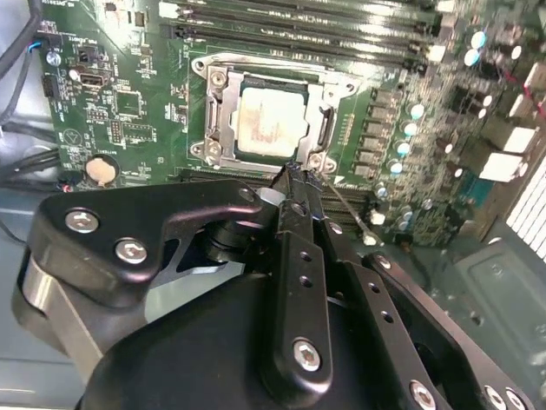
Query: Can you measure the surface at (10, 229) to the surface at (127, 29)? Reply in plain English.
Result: The surface at (10, 229) and the surface at (127, 29) are 15.9 centimetres apart.
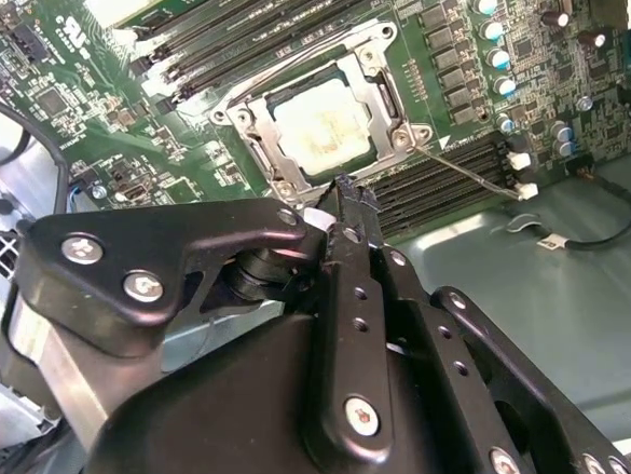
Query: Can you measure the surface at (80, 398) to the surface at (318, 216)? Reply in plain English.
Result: The surface at (80, 398) and the surface at (318, 216) are 8.4 centimetres apart.
